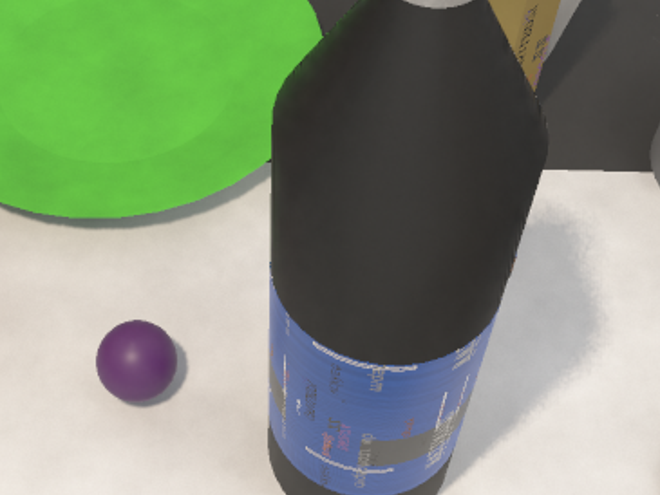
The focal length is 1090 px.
How far is the plate at (x=105, y=67) from me, looking through this camera? Reply in plain English.
From the lens, the plate at (x=105, y=67) is about 0.669 meters away.
Based on this photo, what's the distance between the point at (x=563, y=120) and the plate at (x=105, y=67)? Reply in plain English.
As the crow flies, the point at (x=563, y=120) to the plate at (x=105, y=67) is 0.284 meters.
Less than 1 meter from the camera: is that where the ball at (x=136, y=360) is? (Y/N)
Y
For this image, determine the depth of the bottle at (x=395, y=221). Reply in plain English.
From the viewpoint of this photo, the bottle at (x=395, y=221) is 0.320 meters away.
Say the depth of the point at (x=563, y=120). Reply in plain English.
The point at (x=563, y=120) appears at a camera distance of 0.668 meters.
Depth to the point at (x=259, y=371), please. Reply in plain English.
Relative to the camera, the point at (x=259, y=371) sits at a depth of 0.557 meters.
Tell me how far into the scene the point at (x=22, y=58) sits, measured from the camera. Reply in plain English.
The distance between the camera and the point at (x=22, y=58) comes out to 0.671 meters.
